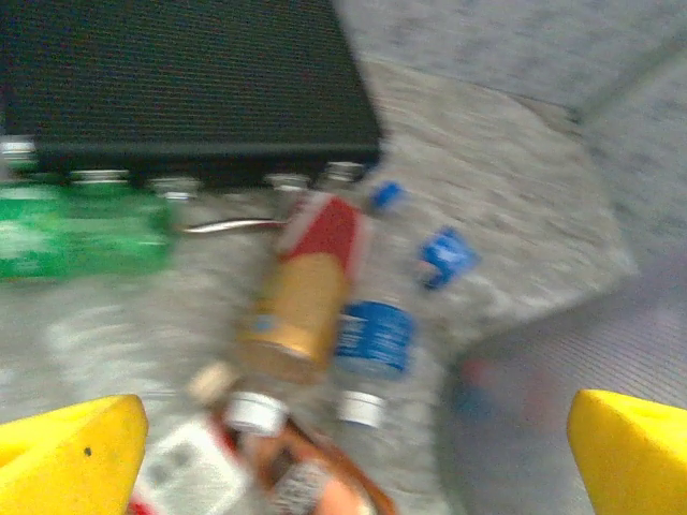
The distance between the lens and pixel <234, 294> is 13.4 inches.
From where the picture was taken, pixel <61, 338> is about 10.9 inches away.
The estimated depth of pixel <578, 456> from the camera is 3.5 inches.
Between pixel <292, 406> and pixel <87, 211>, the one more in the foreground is pixel <87, 211>.
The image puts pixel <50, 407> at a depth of 10.3 inches.
